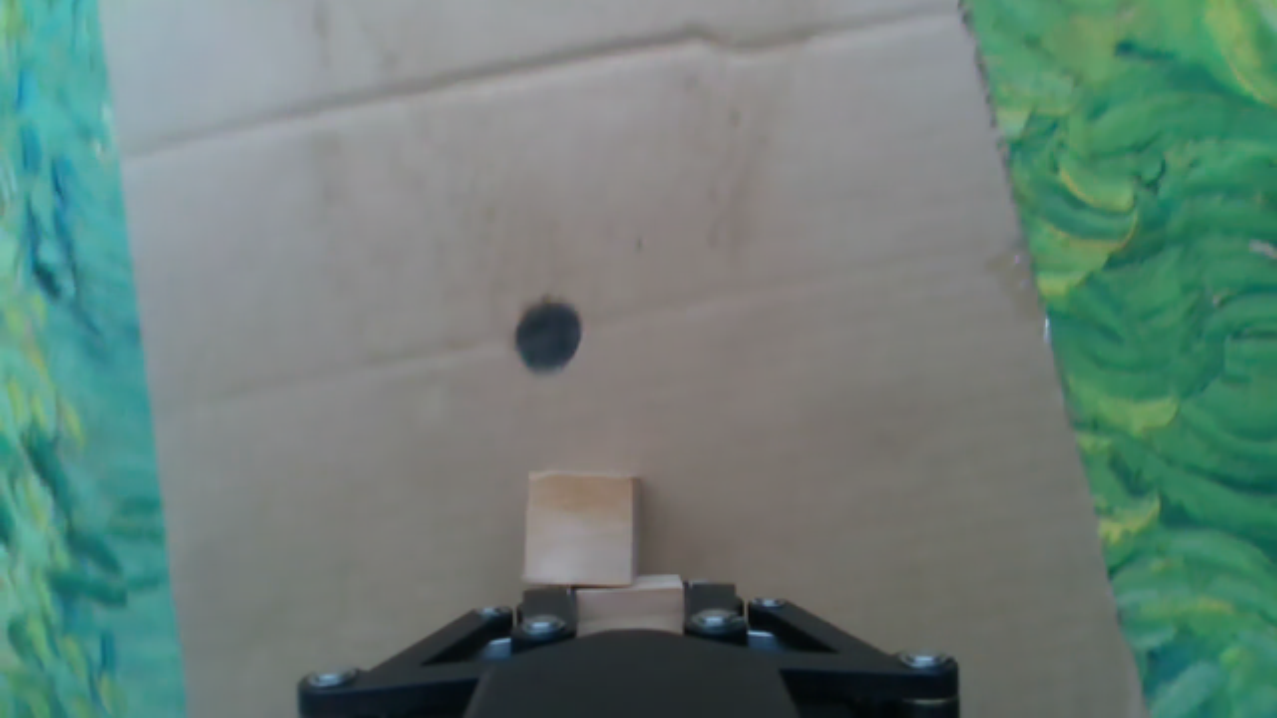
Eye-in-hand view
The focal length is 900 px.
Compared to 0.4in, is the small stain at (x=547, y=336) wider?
yes
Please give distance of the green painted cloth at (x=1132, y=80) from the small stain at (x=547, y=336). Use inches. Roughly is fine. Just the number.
8
